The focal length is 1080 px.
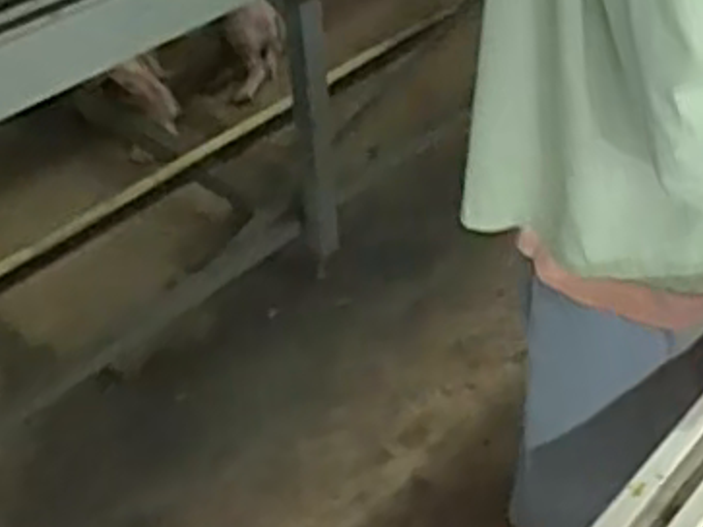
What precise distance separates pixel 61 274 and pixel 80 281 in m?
0.033

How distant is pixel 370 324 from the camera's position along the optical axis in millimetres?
1690

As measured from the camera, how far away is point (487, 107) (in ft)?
2.423

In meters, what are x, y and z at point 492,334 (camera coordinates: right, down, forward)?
(0.219, 0.108, 1.640)

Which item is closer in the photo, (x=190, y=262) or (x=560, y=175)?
(x=560, y=175)

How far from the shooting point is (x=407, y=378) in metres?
1.621

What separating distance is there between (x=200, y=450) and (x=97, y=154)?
2.266ft

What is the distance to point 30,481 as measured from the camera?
59.50 inches

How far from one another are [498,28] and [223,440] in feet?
3.135

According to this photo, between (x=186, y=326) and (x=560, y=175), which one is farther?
(x=186, y=326)

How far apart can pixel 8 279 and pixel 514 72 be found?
1.158 m

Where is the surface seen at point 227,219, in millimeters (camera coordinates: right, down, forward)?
(-189, -71, 1797)

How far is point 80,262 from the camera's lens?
1.818 meters

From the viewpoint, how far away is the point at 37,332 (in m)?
1.762

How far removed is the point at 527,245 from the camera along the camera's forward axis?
2.667 feet

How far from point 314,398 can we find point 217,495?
0.203 meters

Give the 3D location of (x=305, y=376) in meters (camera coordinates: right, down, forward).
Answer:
(-0.061, 0.166, 1.629)

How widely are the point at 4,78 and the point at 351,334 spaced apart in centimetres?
85.8

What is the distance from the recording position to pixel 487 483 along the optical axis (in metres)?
1.413

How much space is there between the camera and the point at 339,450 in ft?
4.974
